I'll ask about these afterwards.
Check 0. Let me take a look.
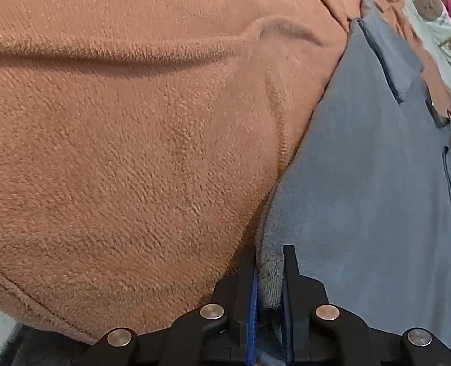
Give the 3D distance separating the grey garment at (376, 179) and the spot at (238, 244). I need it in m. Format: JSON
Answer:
{"estimate_m": 0.167}
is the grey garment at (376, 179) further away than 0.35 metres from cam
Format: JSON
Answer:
{"estimate": false}
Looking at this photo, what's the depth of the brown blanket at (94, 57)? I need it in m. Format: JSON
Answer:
{"estimate_m": 0.096}
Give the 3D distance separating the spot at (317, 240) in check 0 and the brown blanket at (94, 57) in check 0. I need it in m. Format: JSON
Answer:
{"estimate_m": 0.138}
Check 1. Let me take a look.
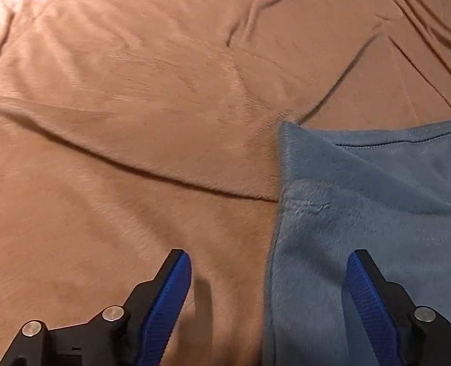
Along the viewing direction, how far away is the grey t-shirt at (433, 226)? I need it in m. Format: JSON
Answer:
{"estimate_m": 0.151}
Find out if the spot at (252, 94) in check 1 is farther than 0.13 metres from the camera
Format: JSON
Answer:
{"estimate": true}
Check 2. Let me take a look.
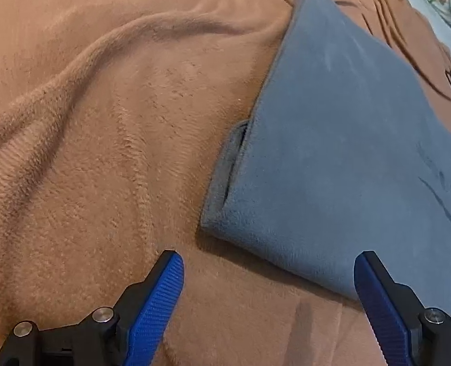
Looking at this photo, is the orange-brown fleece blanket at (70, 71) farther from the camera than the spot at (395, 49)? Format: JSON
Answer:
{"estimate": false}
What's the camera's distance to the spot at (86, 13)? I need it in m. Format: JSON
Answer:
{"estimate_m": 0.122}
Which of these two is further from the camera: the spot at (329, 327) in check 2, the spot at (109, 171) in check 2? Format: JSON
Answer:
{"estimate": "spot at (329, 327) in check 2"}
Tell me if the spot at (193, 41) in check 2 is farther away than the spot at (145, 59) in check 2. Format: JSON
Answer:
{"estimate": true}
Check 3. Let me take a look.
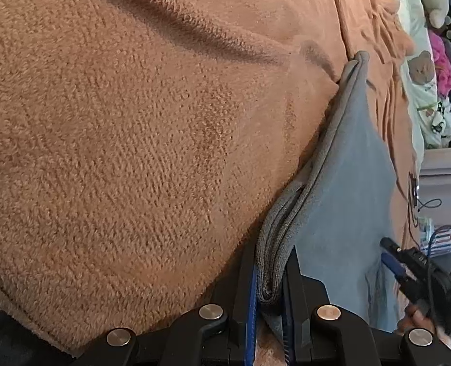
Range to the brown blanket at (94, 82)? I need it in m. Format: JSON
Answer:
{"estimate_m": 0.069}
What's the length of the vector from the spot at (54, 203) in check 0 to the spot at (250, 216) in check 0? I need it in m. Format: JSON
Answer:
{"estimate_m": 0.083}
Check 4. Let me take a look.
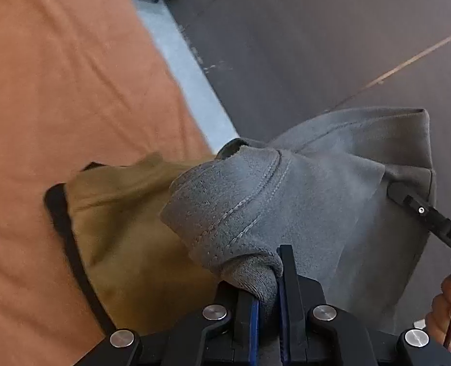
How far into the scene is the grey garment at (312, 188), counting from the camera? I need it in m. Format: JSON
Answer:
{"estimate_m": 0.132}
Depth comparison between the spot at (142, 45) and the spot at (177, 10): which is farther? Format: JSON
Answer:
{"estimate": "spot at (177, 10)"}
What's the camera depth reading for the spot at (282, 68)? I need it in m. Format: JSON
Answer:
{"estimate_m": 1.069}
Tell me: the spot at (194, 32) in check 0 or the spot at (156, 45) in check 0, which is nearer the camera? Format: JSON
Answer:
{"estimate": "spot at (156, 45) in check 0"}
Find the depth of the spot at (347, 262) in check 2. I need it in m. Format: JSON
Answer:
{"estimate_m": 0.150}
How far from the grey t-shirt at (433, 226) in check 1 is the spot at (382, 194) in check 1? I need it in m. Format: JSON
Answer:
{"estimate_m": 0.043}
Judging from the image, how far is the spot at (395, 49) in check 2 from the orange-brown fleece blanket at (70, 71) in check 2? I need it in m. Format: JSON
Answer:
{"estimate_m": 0.496}
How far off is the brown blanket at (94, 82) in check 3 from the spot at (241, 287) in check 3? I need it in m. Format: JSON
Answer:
{"estimate_m": 0.074}
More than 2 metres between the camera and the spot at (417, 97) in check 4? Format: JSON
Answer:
{"estimate": false}
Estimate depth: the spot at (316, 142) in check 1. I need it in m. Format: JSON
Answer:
{"estimate_m": 0.162}
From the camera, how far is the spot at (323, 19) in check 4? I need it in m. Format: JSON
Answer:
{"estimate_m": 0.929}
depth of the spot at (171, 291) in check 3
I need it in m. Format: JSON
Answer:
{"estimate_m": 0.091}
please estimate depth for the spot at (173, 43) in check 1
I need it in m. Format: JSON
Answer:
{"estimate_m": 0.217}
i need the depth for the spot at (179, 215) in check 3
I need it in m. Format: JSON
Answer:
{"estimate_m": 0.095}
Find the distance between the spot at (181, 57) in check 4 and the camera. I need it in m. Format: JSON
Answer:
{"estimate_m": 1.179}
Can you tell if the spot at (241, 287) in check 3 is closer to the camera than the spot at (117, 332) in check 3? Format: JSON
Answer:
{"estimate": false}
